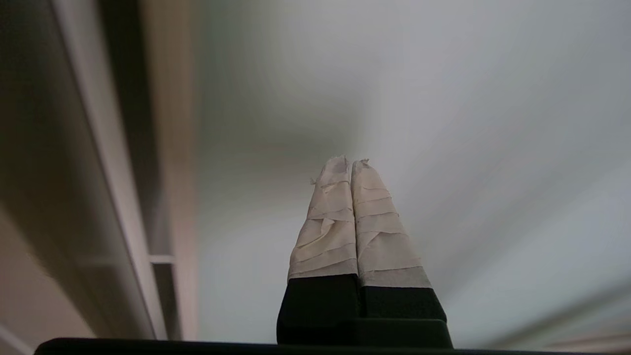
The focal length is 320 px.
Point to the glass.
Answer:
[443, 124]

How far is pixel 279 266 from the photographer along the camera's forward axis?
0.315 meters

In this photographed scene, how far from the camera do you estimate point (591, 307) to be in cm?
58.9

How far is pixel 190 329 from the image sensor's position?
397mm

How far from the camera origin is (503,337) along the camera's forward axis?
0.674 metres

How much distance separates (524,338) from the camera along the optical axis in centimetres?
71.1
